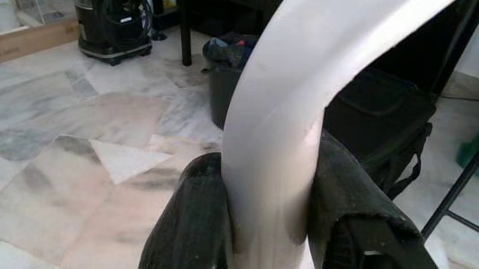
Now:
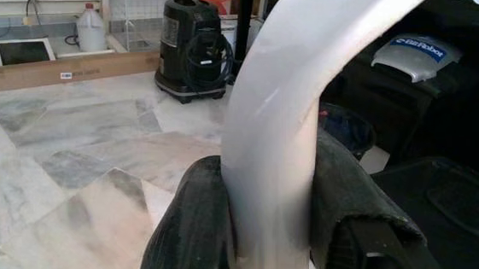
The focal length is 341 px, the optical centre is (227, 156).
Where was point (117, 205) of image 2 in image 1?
[71, 165]
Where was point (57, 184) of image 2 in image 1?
[7, 160]
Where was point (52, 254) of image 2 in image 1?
[21, 217]
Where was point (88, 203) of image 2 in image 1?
[43, 169]
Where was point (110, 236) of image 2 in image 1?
[72, 191]
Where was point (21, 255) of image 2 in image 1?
out of view
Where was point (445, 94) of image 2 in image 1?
hidden
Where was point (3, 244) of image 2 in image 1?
out of view
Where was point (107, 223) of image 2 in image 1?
[66, 181]
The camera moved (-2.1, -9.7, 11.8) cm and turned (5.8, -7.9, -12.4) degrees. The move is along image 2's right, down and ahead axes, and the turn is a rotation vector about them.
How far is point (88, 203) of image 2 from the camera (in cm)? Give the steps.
Match in image 1: (43, 169)
Lens distortion: small
Corrected for the turn = (43, 169) rotated by (-5.8, 7.9, 12.4) degrees = (97, 169)
Parallax in y = 169 − 203 = -34 px
Pixels from centre = 169 − 156 = 13 px
Depth = (focal length × move down − pixels from centre × move ahead) / parallax = (341 × (-9.7) − 13 × 11.8) / (-34) = (-3307.7 − 153.4) / (-34) = -3461.1 / (-34) = 101.8 cm
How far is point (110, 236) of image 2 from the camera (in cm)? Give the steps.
Match in image 1: (72, 191)
Lens distortion: small
Corrected for the turn = (72, 191) rotated by (-5.8, 7.9, 12.4) degrees = (117, 195)
Parallax in y = 195 − 236 = -41 px
Pixels from centre = 195 − 156 = 39 px
Depth = (focal length × move down − pixels from centre × move ahead) / parallax = (341 × (-9.7) − 39 × 11.8) / (-41) = (-3307.7 − 460.2) / (-41) = -3767.9 / (-41) = 91.9 cm
